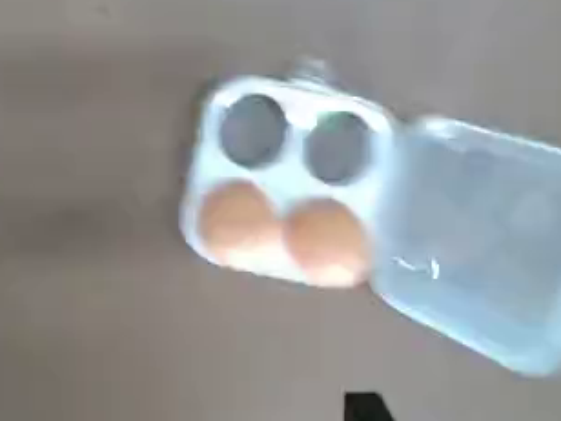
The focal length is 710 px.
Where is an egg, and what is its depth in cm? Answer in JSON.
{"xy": [326, 239], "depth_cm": 36.0}
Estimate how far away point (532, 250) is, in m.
0.321
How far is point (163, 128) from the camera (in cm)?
39.8
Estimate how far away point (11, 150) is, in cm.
40.4
